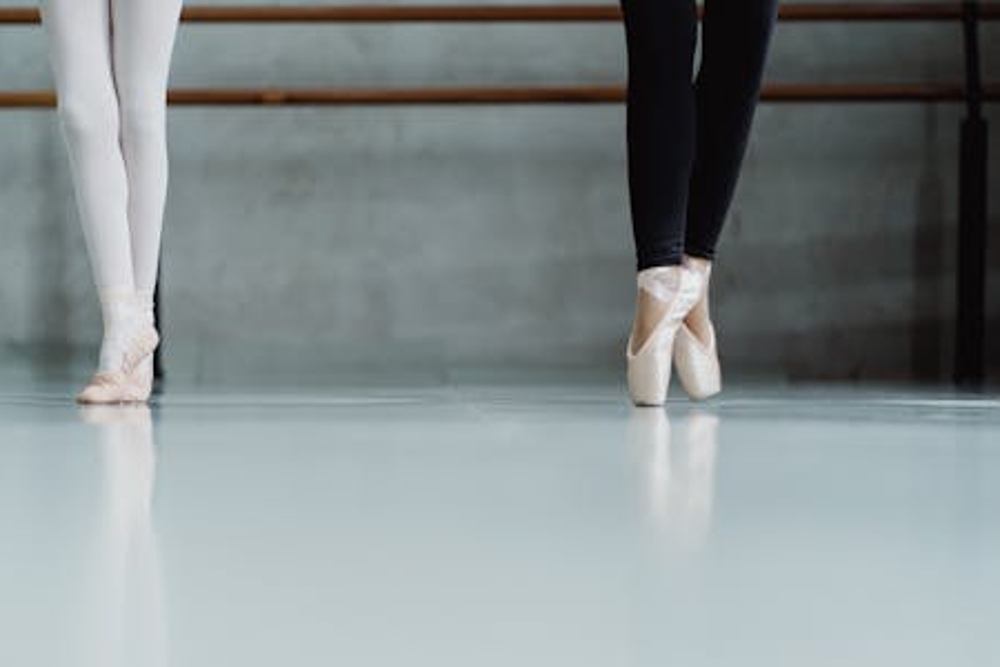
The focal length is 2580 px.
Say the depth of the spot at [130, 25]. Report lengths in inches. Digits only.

169.7

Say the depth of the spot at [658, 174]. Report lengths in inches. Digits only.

153.0

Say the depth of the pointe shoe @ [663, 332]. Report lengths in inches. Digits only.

154.8

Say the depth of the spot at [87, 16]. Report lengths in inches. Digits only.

168.8

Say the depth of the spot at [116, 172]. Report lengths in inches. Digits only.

171.4

